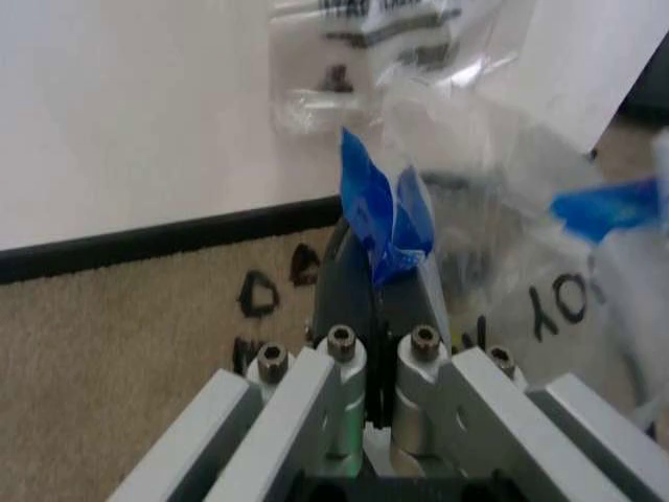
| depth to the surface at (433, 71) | 46.1 cm. |
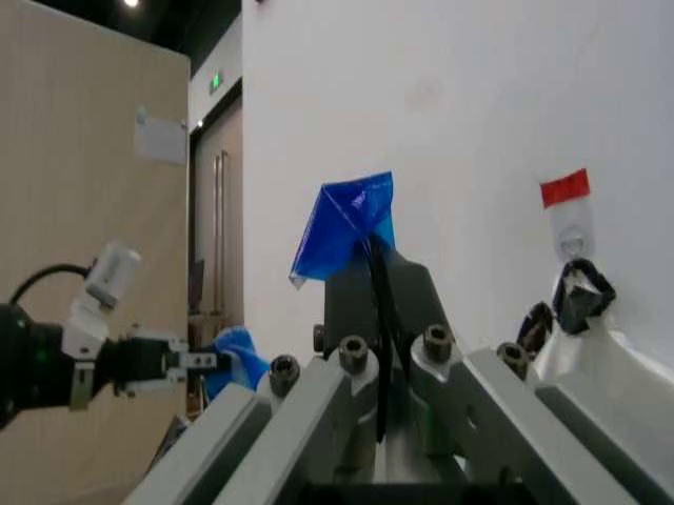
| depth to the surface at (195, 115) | 386.1 cm. |
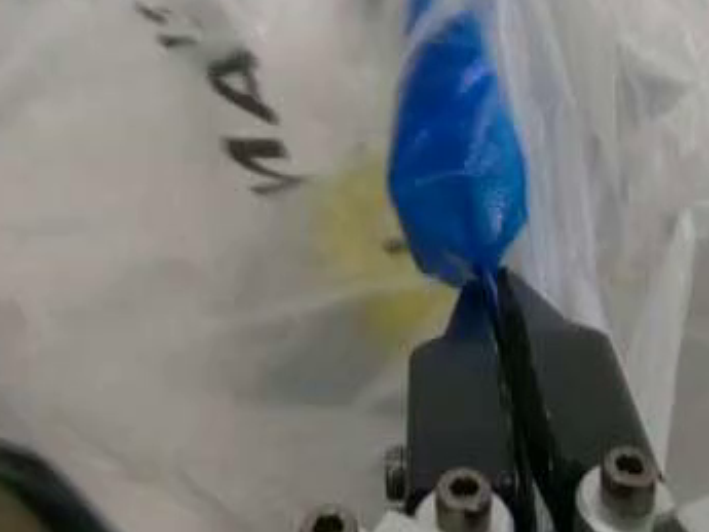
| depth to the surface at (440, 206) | 14.4 cm. |
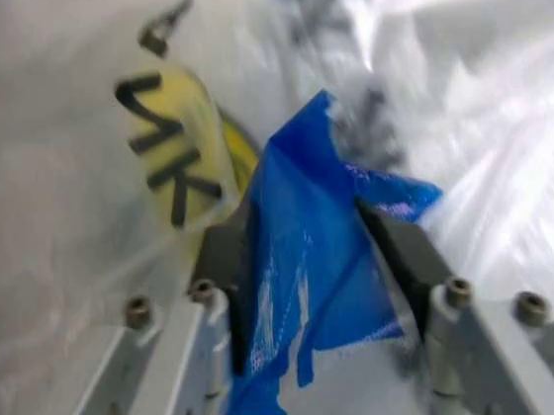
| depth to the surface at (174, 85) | 20.0 cm. |
